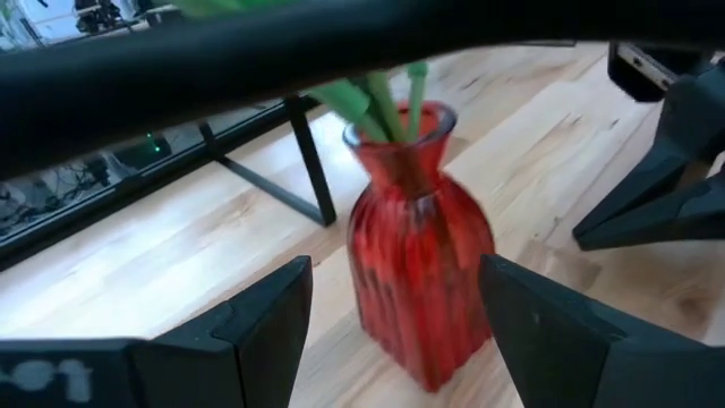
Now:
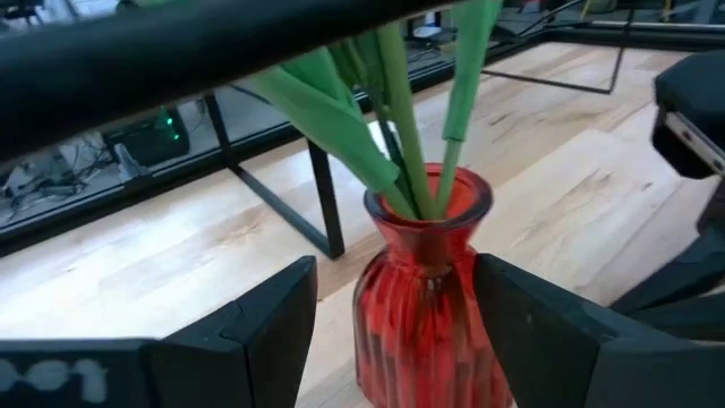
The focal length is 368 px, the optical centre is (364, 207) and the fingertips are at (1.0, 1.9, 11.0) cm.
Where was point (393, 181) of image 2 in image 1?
[364, 109]
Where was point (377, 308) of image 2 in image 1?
[368, 244]
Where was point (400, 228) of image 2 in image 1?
[379, 152]
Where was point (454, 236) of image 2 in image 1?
[428, 154]
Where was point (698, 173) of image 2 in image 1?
[652, 97]
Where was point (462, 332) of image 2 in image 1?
[449, 255]
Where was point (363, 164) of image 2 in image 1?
[338, 94]
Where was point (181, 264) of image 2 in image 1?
[179, 253]
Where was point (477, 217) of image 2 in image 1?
[446, 134]
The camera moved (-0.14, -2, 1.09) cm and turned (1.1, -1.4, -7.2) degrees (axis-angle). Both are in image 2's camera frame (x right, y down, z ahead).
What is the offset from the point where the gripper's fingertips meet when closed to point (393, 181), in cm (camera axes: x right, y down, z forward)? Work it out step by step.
In image 1: (364, 109)
Lens distortion: small
With the camera's turn undone = (364, 109) rotated by (-1.1, 1.4, 7.2) degrees = (385, 118)
Parallax in y = 118 − 181 = -63 px
Pixels from centre = 118 − 207 = -89 px
Depth = (focal length × move down − pixels from centre × move ahead) ÷ parallax = (368 × (-2) − (-89) × 1.09) ÷ (-63) = (-736 − (-97.01)) ÷ (-63) = -638.99 ÷ (-63) = 10.1 cm
Right of the camera = (x − centre x) × depth ÷ focal length = (393 − 364) × 10.1 ÷ 368 = 0.8 cm
Down from the camera = (y − centre y) × depth ÷ focal length = (181 − 207) × 10.1 ÷ 368 = -0.7 cm
From the fingertips = (right, down, depth) − fingertips = (0.8, -0.7, 10.1) − (1.0, 1.9, 11.0) = (-0.2, -2.6, -0.9) cm
Between the fingers? no
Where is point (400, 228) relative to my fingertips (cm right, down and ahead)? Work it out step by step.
In image 1: (379, 152)
Lens distortion: small
With the camera's turn undone = (379, 152) rotated by (-1.1, 1.4, 7.2) degrees = (394, 162)
Parallax in y = 162 − 228 = -66 px
Pixels from centre = 162 − 207 = -45 px
Depth = (focal length × move down − pixels from centre × move ahead) ÷ parallax = (368 × (-2) − (-45) × 1.09) ÷ (-66) = (-736 − (-49.05)) ÷ (-66) = -686.95 ÷ (-66) = 10.4 cm
Right of the camera = (x − centre x) × depth ÷ focal length = (400 − 364) × 10.4 ÷ 368 = 1.0 cm
Down from the camera = (y − centre y) × depth ÷ focal length = (228 − 207) × 10.4 ÷ 368 = 0.6 cm
From the fingertips = (right, down, depth) − fingertips = (1.0, 0.6, 10.4) − (1.0, 1.9, 11.0) = (0.0, -1.3, -0.6) cm
Between the fingers? maybe
